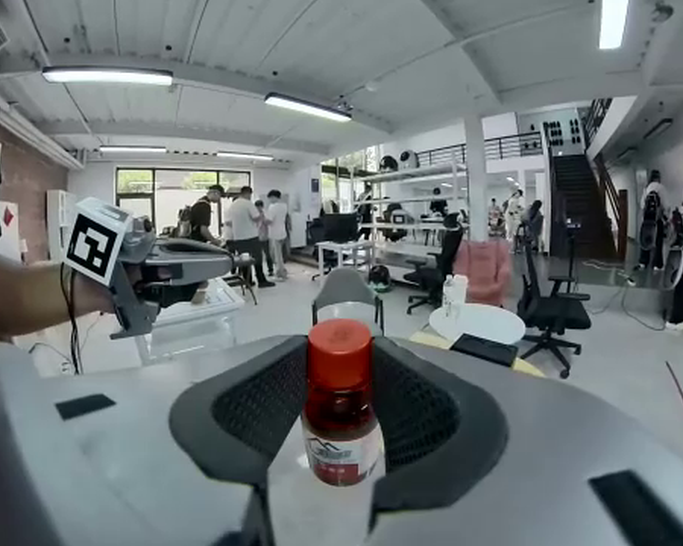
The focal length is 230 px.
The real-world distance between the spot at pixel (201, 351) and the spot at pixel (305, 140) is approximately 4.80m.
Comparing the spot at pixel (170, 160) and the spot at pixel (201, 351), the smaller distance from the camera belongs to the spot at pixel (201, 351).
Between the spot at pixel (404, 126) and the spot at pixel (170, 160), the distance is 5.33m.
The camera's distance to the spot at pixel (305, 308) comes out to 3.20m.
